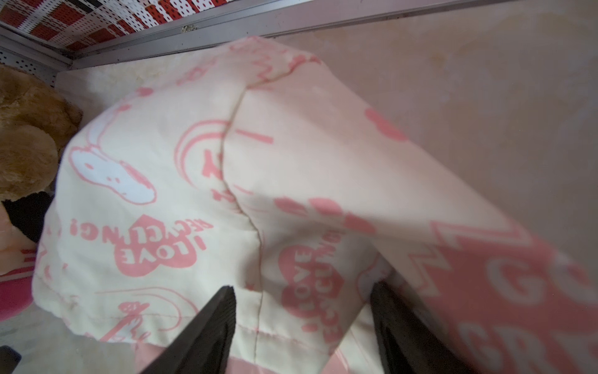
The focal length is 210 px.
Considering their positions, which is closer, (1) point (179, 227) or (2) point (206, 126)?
(2) point (206, 126)

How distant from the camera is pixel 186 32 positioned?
0.777 ft

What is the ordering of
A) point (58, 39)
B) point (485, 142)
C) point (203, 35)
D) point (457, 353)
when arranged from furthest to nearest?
1. point (58, 39)
2. point (203, 35)
3. point (485, 142)
4. point (457, 353)

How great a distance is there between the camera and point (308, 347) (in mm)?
96

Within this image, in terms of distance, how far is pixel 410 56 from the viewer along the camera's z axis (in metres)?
0.11

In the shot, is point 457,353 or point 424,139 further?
point 424,139

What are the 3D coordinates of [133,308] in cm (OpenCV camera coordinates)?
(-10.4, 7.2, 12.9)

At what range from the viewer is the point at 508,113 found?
87mm

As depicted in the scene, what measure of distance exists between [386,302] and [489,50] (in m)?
0.11

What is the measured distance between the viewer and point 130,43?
309 millimetres

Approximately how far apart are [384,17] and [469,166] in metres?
0.09

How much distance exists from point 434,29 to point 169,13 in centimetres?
30.8

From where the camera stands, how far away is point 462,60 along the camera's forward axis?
96mm

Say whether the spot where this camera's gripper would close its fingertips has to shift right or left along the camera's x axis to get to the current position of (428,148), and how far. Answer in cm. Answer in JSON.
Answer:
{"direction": "right", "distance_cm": 5.9}

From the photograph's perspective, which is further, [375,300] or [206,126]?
[375,300]

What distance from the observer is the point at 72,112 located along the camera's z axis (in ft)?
0.97

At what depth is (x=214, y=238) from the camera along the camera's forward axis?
0.341 ft

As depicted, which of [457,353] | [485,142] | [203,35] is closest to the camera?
[457,353]

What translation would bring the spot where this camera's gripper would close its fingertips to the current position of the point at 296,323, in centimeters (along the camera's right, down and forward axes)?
(-0.3, 1.0, 0.1)

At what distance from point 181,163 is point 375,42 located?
11.6cm

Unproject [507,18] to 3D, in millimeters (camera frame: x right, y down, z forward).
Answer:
(90, -67, 91)

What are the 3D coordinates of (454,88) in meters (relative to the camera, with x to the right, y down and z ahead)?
(0.071, -0.041, 0.097)

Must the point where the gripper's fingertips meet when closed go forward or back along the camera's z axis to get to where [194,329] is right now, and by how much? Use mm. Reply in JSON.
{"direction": "back", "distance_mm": 27}

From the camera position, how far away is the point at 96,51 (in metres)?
0.37

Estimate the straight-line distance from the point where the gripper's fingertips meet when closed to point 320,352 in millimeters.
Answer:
23

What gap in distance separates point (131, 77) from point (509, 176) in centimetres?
35.1

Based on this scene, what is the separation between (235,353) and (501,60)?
177 mm
